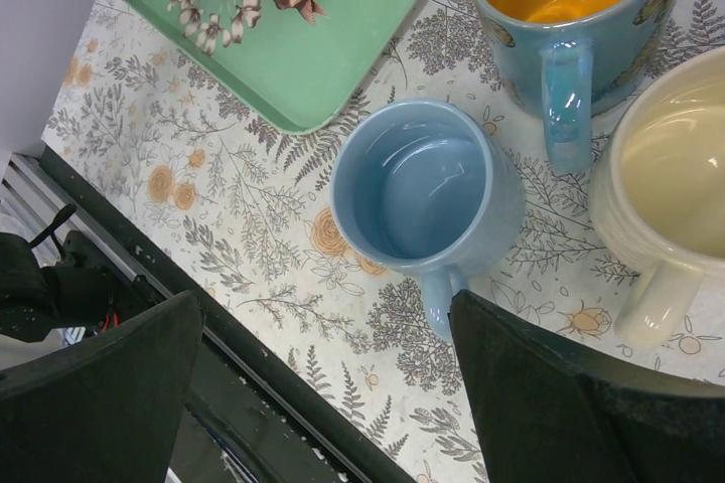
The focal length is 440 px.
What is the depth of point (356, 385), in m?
0.324
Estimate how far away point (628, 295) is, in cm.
24.6
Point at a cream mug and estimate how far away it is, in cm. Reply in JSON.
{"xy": [671, 176], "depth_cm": 23.8}
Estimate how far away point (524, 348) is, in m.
0.093
